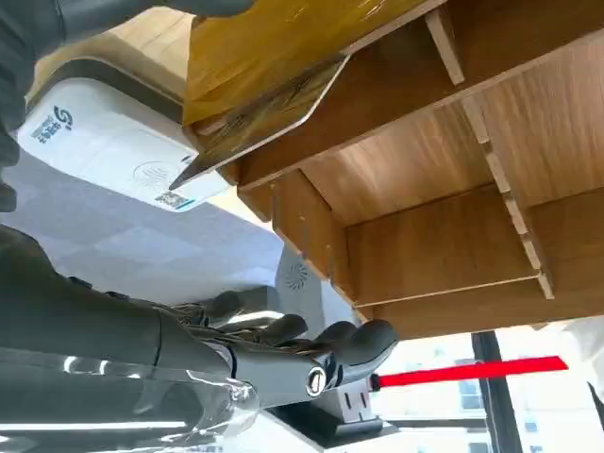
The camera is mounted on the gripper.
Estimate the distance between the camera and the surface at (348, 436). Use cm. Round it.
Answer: 115 cm.
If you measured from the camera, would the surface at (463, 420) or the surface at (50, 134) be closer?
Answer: The surface at (50, 134).
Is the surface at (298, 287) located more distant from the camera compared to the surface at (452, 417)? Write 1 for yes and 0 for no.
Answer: 0
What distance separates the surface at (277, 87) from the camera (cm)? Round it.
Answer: 14 cm.
